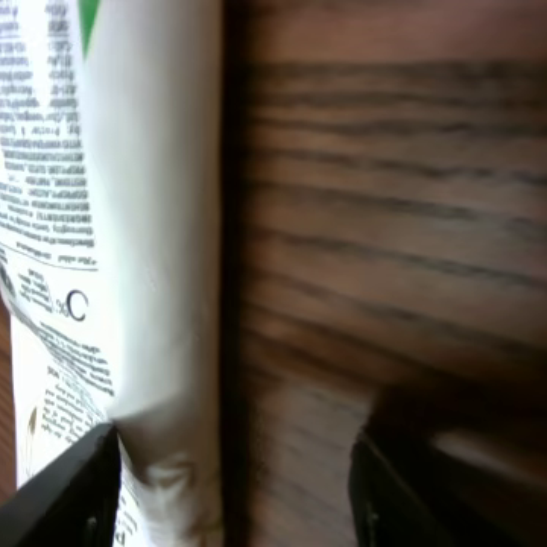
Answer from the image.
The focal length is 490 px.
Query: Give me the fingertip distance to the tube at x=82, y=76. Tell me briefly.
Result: I estimate 72 millimetres.
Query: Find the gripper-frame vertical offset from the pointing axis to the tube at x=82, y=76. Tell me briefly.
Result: The gripper should go 67 millimetres up.
